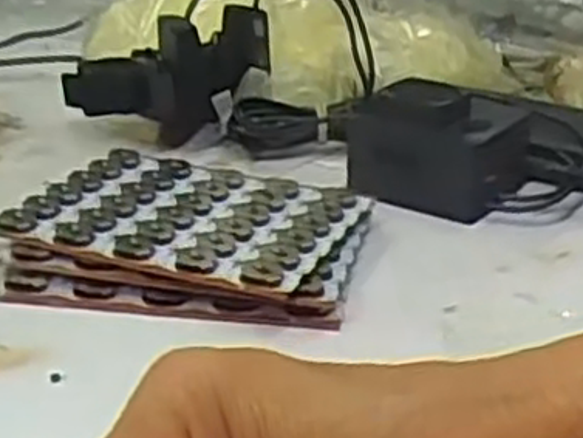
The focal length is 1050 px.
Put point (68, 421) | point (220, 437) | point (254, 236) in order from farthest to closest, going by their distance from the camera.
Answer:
1. point (254, 236)
2. point (68, 421)
3. point (220, 437)

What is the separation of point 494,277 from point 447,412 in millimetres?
260

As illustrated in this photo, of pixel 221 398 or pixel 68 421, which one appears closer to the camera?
pixel 221 398

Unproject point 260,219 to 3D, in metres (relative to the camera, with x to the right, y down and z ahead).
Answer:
(-0.014, 0.000, 0.484)

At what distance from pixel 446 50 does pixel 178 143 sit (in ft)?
0.592

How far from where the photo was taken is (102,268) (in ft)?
1.466

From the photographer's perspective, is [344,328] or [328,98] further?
[328,98]

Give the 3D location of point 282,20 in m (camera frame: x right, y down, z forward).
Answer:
(-0.006, -0.126, 0.662)

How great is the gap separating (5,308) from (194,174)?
0.132m

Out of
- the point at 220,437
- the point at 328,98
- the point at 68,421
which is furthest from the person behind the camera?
the point at 328,98

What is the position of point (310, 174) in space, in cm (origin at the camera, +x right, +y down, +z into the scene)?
(1.1, -2.6, 60.1)

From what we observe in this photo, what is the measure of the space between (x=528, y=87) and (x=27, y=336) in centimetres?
45.1

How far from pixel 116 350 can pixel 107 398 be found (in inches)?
1.32

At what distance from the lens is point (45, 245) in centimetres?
45.9

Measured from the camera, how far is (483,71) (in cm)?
66.2

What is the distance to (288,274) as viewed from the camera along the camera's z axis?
0.434 meters

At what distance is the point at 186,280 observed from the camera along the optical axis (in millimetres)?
437

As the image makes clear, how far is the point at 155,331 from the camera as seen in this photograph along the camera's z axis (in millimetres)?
427

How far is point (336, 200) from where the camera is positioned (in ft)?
1.668

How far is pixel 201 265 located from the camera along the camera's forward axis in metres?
0.442

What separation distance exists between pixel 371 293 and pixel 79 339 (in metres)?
0.124

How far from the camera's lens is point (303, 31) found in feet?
2.190

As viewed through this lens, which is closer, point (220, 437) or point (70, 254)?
point (220, 437)
